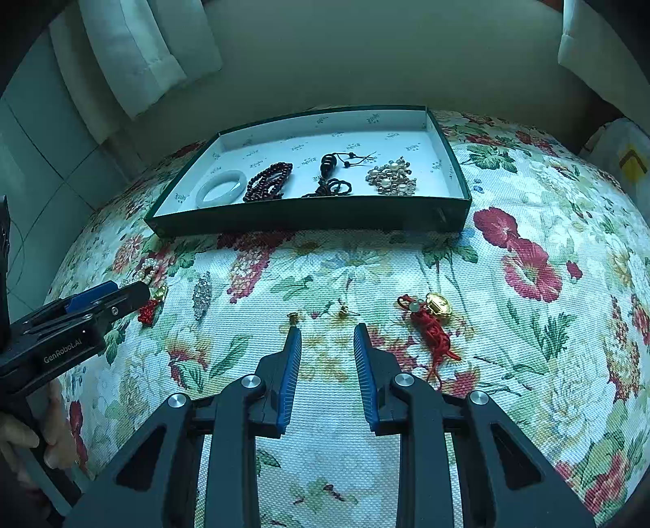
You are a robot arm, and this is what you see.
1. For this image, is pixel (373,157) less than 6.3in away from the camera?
no
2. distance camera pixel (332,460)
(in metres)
0.110m
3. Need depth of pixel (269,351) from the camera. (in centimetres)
15.6cm
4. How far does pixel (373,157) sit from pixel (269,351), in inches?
9.0in
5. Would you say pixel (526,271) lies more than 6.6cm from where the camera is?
yes
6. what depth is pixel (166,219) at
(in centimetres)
22.1cm
